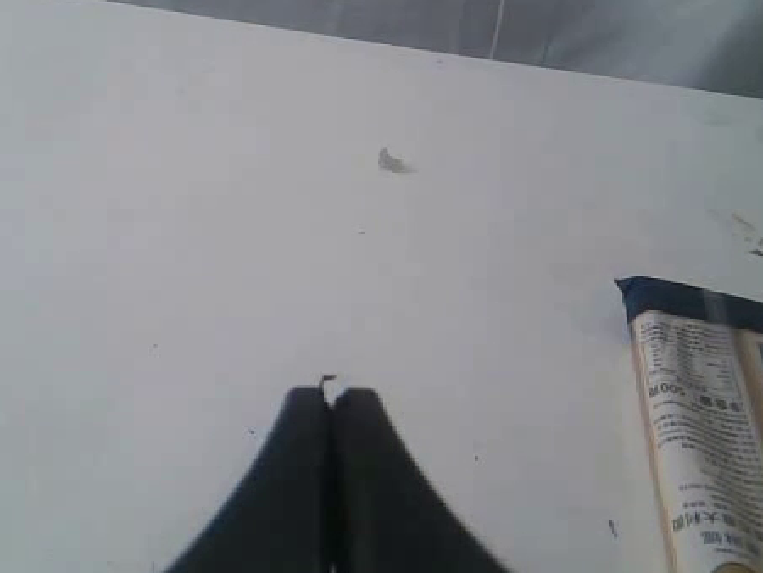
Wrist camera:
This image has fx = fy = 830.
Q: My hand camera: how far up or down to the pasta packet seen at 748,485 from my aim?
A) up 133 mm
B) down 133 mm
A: B) down 133 mm
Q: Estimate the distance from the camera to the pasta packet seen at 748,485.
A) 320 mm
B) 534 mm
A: A) 320 mm
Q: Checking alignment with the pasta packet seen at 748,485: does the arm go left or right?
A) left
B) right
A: B) right
